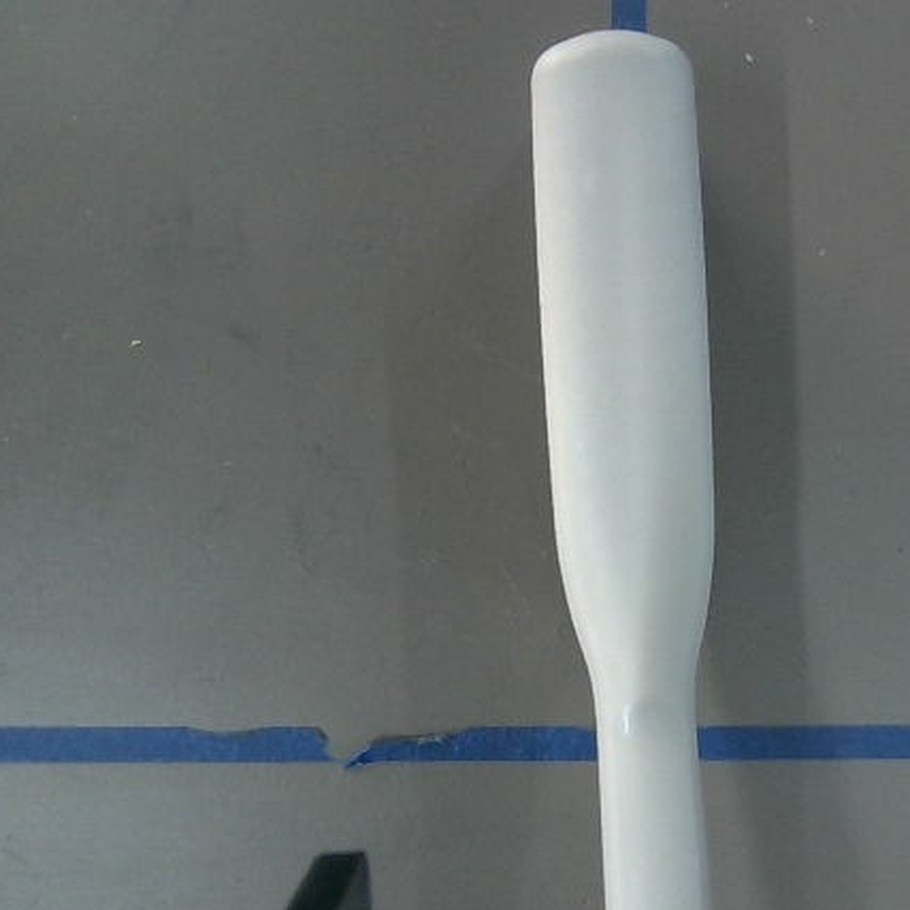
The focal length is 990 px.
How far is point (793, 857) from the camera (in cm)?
28.6
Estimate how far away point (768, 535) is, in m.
0.28
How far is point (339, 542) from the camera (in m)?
0.28
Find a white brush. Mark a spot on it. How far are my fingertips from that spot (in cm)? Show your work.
Where the fingertips would meet: pixel (666, 871), depth ≈ 16.0 cm
White brush: pixel (631, 425), depth ≈ 22.8 cm
Ahead = object depth − fingertip depth = 22.8 − 16.0 = 6.8 cm
Right of the fingertips ≈ -0.3 cm
Down from the fingertips ≈ -7.8 cm
Straight-line distance = √(ahead² + right² + down²) = √(6.8² + (-0.3)² + (-7.8)²) = 10.4 cm
